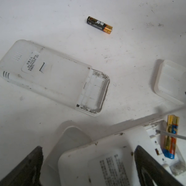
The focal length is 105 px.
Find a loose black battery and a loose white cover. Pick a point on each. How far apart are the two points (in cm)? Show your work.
Loose black battery: at (99, 25), depth ≈ 16.7 cm
Loose white cover: at (170, 80), depth ≈ 15.1 cm
Gap across the image ≈ 13.1 cm
Depth gap = 16.7 − 15.1 = 1.6 cm
Total distance = √(gap across the image² + depth gap²) = √(13.1² + 1.6²) = 13.2 cm
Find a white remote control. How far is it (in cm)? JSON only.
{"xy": [100, 159], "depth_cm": 9.9}
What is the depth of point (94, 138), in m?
0.12
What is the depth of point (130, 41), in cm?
17.2
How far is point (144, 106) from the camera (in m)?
0.14
